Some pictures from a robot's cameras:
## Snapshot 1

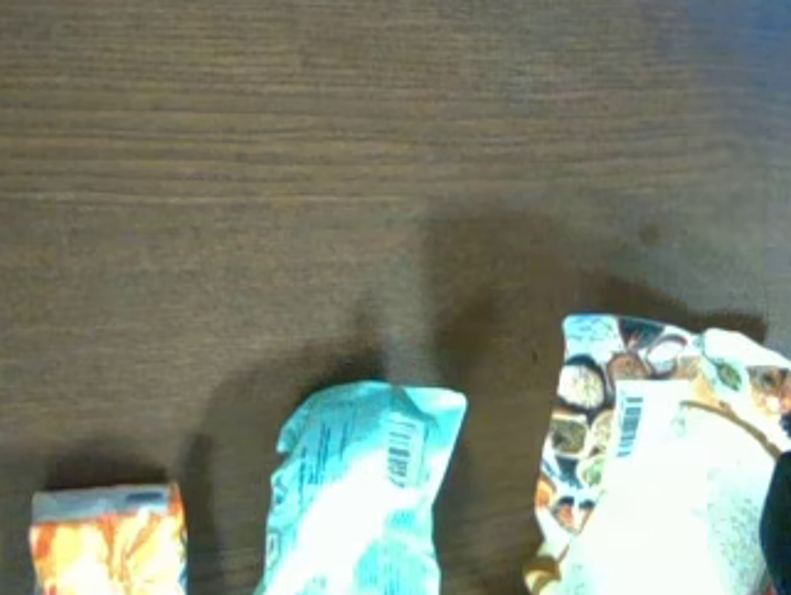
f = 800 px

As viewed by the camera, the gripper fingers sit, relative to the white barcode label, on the left.
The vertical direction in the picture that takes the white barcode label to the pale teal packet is down.
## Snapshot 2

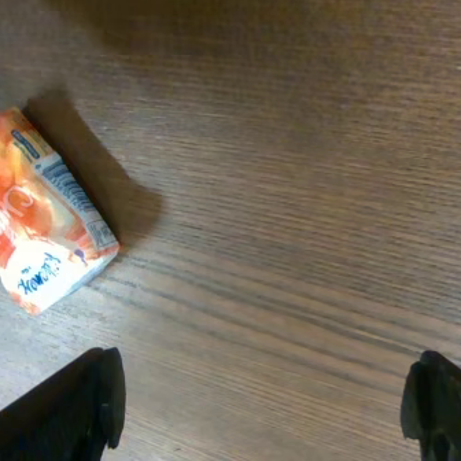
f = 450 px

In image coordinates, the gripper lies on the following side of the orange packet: right.
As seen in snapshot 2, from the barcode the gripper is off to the right.
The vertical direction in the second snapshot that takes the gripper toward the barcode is up.
